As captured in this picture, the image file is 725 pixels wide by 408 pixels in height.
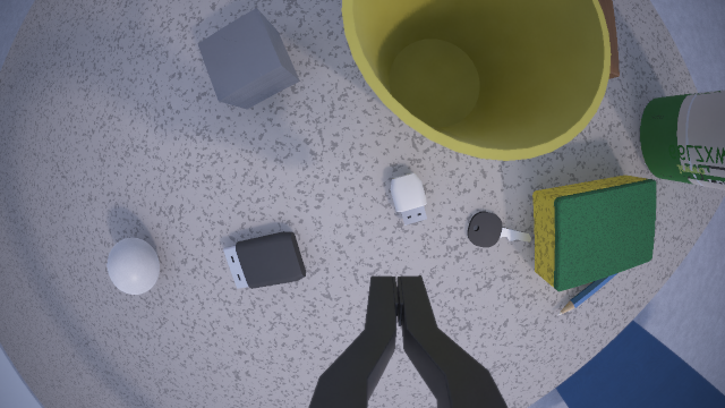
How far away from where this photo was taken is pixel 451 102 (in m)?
0.175

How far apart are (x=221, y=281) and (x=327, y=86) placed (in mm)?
154

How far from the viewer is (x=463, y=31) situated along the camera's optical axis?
5.90 inches

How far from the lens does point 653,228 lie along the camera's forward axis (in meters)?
0.149

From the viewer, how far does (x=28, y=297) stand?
0.239 metres

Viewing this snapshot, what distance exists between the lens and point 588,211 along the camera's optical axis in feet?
0.494

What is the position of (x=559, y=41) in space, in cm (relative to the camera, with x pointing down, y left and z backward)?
(-6.4, -7.7, -9.4)

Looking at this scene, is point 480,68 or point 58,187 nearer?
point 480,68

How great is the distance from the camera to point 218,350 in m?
0.220

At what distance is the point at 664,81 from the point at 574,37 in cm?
19.7

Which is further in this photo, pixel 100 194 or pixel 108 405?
pixel 108 405

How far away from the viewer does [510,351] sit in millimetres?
206

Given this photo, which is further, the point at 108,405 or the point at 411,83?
the point at 108,405

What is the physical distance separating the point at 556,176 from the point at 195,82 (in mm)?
255

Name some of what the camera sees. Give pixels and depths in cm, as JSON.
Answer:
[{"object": "cup", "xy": [485, 69], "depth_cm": 16.1}, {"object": "plug", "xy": [409, 197], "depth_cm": 18.1}, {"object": "pencil", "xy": [586, 294], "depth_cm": 18.8}, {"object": "ball", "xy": [133, 265], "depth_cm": 17.2}, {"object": "cube", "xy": [247, 61], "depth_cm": 14.4}, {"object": "sponge", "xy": [594, 229], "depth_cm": 15.2}]

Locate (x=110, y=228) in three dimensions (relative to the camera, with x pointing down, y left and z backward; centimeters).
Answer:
(2.1, 21.6, -20.8)

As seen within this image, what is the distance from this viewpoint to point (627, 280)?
19.2 cm

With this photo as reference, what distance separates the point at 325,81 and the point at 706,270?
223.9 centimetres
